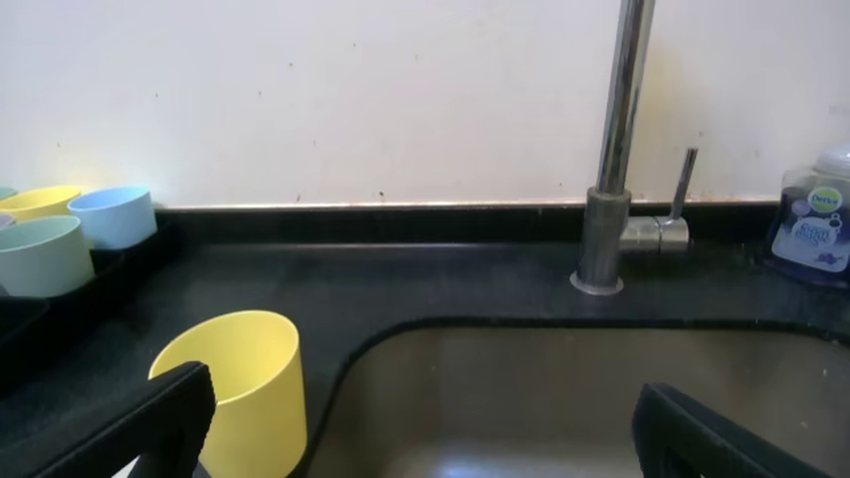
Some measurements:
1. In a nearest-first ordering of the yellow cup at pixel (243, 343) and the faucet at pixel (615, 233) by distance from the camera, would placing the faucet at pixel (615, 233) first be wrong or correct?
wrong
2. Starting at the camera, which would the arm touch after the shorter straight move, the yellow cup at pixel (243, 343) or the faucet at pixel (615, 233)?
the yellow cup
3. Suppose a detector swapped the horizontal pixel positions of the faucet at pixel (615, 233) and the yellow cup at pixel (243, 343), with x growing rightward. Would the x-value it gives the yellow cup at pixel (243, 343) be too small or too large?
too large
4. Would a gripper starting at the left edge of the image have more or less risk of hitting the faucet at pixel (615, 233) than one at the right edge?
less
